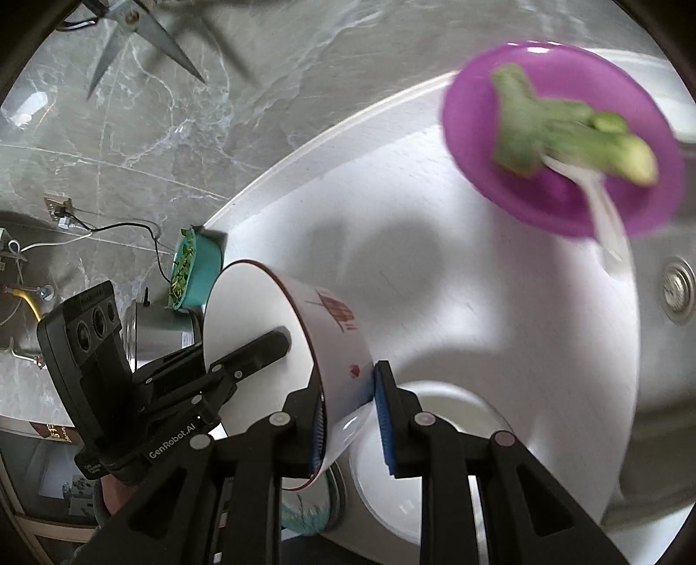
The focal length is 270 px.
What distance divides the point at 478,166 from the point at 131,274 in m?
0.934

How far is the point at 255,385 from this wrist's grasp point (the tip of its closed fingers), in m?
0.086

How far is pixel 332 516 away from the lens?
0.292 metres

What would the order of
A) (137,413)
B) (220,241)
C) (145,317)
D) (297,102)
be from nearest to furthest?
(137,413) < (297,102) < (145,317) < (220,241)

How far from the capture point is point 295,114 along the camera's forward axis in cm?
27.3

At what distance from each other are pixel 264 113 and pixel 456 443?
1.205 ft

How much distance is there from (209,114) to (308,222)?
0.225 metres

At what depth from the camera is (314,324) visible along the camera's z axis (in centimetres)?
10.2

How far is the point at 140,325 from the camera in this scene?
49.3cm

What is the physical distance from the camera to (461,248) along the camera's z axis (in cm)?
24.3

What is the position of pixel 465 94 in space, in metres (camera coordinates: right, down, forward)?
(0.106, -0.186, 0.170)

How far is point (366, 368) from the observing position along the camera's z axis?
11.8cm

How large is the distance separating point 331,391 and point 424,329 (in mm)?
187

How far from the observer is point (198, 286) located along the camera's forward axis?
562 millimetres

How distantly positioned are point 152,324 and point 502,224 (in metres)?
0.708

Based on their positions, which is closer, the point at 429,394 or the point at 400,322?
the point at 429,394

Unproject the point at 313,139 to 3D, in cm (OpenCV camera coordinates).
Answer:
(-4.8, -22.5, 32.4)

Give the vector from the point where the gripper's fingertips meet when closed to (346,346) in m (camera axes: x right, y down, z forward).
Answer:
(-0.002, -0.017, -0.017)

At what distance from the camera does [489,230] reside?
0.225m

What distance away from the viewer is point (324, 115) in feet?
0.912

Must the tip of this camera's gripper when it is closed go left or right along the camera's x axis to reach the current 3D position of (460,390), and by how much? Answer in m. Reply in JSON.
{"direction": "right", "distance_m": 0.083}

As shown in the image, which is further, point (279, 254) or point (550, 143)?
point (279, 254)

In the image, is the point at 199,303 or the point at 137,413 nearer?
the point at 137,413

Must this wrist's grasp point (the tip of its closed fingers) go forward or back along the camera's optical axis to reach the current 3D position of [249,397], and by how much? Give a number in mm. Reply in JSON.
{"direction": "forward", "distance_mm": 43}

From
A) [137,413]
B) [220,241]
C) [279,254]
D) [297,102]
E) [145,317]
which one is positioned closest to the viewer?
[137,413]

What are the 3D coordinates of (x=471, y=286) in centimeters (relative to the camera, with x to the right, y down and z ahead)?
(11.6, -1.3, 23.3)

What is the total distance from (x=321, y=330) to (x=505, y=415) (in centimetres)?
20.0
